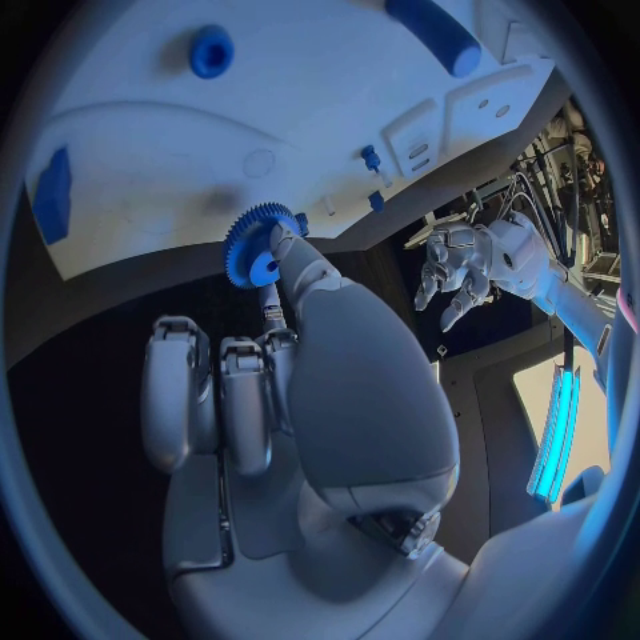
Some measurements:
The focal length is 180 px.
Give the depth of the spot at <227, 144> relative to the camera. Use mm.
75 mm or so.

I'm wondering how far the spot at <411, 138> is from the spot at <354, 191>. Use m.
About 0.090 m, straight-line.

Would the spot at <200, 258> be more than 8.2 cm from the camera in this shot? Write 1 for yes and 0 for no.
1

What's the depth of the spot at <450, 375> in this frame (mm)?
2292 mm.

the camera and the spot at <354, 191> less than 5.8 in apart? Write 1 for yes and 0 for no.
0

